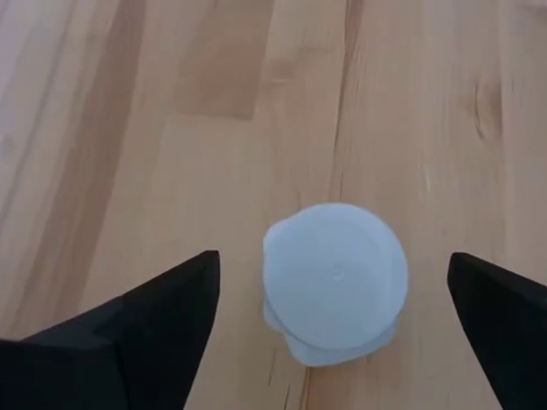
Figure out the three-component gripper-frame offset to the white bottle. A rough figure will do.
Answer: Left by 0 cm, up by 1 cm, back by 1 cm.
